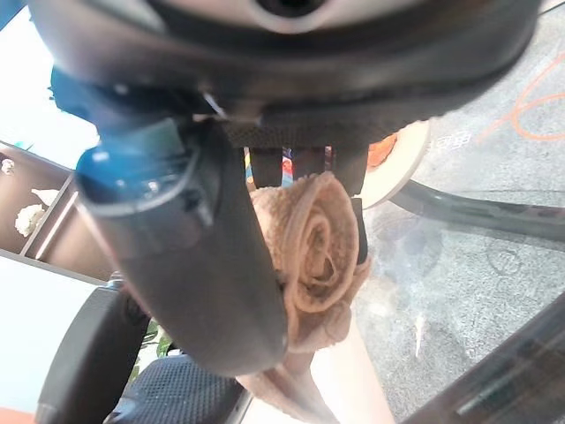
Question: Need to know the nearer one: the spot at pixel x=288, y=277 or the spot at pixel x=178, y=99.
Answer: I'd say the spot at pixel x=178, y=99.

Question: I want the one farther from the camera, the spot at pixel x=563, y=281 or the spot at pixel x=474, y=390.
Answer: The spot at pixel x=563, y=281, I'd say.

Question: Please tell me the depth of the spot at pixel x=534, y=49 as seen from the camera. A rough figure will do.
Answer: Depth: 0.64 m.

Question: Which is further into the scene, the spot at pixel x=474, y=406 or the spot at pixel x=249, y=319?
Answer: The spot at pixel x=474, y=406 is further away.

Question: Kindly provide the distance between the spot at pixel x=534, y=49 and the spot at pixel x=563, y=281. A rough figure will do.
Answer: The distance is about 0.60 m.

